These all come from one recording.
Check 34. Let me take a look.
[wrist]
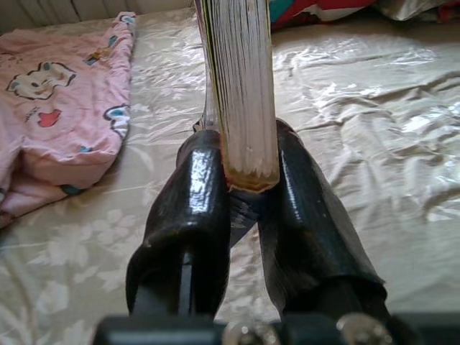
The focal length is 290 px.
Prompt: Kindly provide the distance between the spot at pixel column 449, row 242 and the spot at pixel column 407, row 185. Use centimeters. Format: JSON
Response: {"answer_cm": 12}

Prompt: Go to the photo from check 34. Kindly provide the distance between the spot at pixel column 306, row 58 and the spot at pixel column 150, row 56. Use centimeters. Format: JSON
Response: {"answer_cm": 50}

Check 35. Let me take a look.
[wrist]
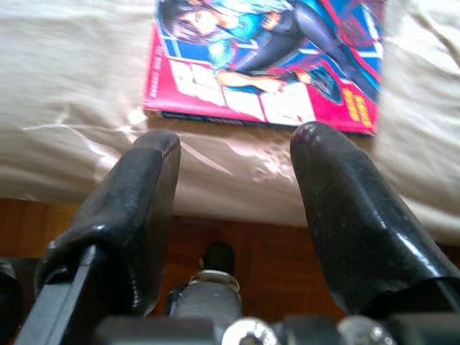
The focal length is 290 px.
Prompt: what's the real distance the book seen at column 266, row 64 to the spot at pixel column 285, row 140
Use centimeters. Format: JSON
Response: {"answer_cm": 7}

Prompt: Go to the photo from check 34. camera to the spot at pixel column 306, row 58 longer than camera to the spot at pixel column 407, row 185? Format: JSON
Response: {"answer": true}

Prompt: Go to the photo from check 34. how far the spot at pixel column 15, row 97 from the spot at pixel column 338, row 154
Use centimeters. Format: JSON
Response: {"answer_cm": 84}

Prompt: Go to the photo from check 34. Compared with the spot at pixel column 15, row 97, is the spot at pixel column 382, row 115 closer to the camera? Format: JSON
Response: {"answer": true}

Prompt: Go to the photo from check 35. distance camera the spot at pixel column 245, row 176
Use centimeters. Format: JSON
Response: {"answer_cm": 26}

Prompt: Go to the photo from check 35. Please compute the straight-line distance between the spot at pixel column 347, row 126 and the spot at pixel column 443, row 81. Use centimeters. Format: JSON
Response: {"answer_cm": 10}

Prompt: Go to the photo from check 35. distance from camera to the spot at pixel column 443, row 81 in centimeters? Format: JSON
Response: {"answer_cm": 26}

